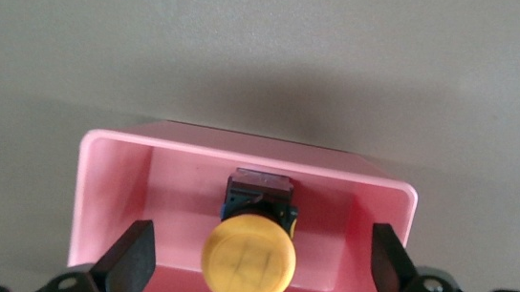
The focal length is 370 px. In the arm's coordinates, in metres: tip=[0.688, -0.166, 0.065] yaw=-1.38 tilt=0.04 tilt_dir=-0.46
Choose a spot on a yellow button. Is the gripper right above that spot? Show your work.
Yellow button: pixel (249, 259)
Where the gripper would land: (266, 232)
Offset right in the picture ~ -0.006 m
Offset up in the picture ~ -0.003 m
Picture right, in the arm's axes = (cos(yaw), sin(yaw)) = (cos(-1.38), sin(-1.38)) = (0.190, -0.982)
Picture up, in the arm's axes = (-sin(yaw), cos(yaw)) = (0.982, 0.190)
Move = offset right * picture right + offset up * picture up = -0.006 * (0.190, -0.982) + (-0.003) * (0.982, 0.190) = (-0.004, 0.005) m
New position = tip + move = (0.688, -0.166) + (-0.004, 0.005) = (0.684, -0.161) m
Distance to move = sqrt((-0.004)**2 + 0.005**2) = 0.006 m
Lined up (within 0.02 m)? 0.006 < 0.02, so yes
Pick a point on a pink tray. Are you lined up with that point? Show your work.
Pink tray: pixel (164, 145)
Where the gripper would land: (266, 232)
Offset right in the picture ~ -0.041 m
Offset up in the picture ~ 0.042 m
Picture right, in the arm's axes = (cos(yaw), sin(yaw)) = (cos(-1.38), sin(-1.38)) = (0.190, -0.982)
Picture up, in the arm's axes = (-sin(yaw), cos(yaw)) = (0.982, 0.190)
Move = offset right * picture right + offset up * picture up = -0.041 * (0.190, -0.982) + 0.042 * (0.982, 0.190) = (0.033, 0.048) m
New position = tip + move = (0.688, -0.166) + (0.033, 0.048) = (0.721, -0.118) m
Distance to move = sqrt(0.033**2 + 0.048**2) = 0.058 m
Lined up (within 0.02 m)? 0.058 >= 0.02, so no
